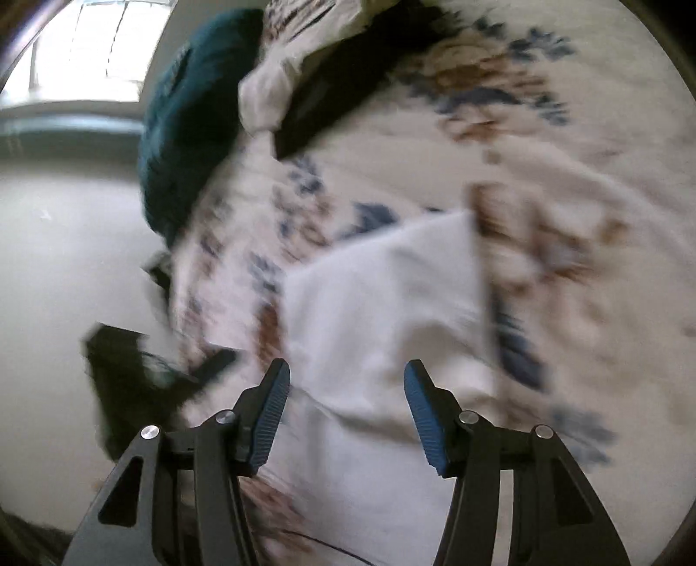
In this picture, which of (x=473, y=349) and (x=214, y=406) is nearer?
(x=473, y=349)

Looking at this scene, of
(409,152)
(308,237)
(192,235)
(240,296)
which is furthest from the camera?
(192,235)

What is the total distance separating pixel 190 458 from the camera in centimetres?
6.1

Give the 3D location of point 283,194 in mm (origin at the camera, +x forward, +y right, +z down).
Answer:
(360, -80, -142)

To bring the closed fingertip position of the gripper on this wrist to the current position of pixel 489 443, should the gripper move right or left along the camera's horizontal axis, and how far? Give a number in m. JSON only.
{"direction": "right", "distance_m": 0.044}

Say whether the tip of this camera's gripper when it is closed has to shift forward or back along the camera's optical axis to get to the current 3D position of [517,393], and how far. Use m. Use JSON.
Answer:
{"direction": "forward", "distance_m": 0.027}

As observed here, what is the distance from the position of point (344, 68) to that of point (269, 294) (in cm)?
32.9

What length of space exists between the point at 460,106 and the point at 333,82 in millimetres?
161

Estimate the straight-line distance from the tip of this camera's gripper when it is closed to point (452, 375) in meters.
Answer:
0.110

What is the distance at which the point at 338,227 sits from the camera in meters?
0.287

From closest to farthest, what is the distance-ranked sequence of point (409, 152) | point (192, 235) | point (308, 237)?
point (409, 152)
point (308, 237)
point (192, 235)

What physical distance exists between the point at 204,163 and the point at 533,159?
66.4 cm

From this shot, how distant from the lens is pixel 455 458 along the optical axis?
0.201 feet

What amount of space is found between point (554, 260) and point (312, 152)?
305 millimetres

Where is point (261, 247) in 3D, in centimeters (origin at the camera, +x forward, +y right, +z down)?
(40.3, -12.3, -7.0)

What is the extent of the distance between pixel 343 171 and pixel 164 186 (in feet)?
2.023

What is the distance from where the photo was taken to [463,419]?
0.243 feet

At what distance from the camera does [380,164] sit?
9.69 inches

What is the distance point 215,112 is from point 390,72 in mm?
467

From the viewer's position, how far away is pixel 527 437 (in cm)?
6.3

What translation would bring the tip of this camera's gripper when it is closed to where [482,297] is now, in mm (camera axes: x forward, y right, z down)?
(49, 106, -33)

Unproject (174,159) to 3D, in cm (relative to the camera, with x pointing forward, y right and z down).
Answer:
(47.4, -38.3, -31.0)

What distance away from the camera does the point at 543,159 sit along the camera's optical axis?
0.446 feet

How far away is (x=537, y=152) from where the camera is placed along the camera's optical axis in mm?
138

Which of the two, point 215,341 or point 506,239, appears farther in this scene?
point 215,341

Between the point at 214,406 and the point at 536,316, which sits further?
the point at 214,406

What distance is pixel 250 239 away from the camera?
1.411 ft
